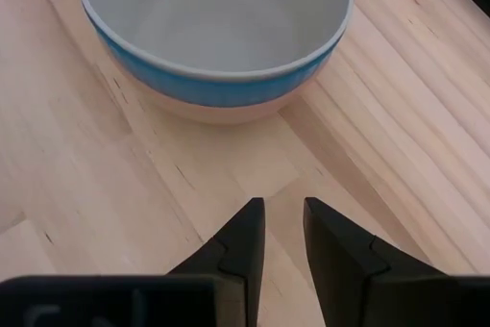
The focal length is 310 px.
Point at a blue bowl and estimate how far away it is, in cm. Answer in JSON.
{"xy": [232, 82], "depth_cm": 17.5}
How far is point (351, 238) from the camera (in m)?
0.075
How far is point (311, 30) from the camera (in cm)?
23.7
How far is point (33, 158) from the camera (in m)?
0.228
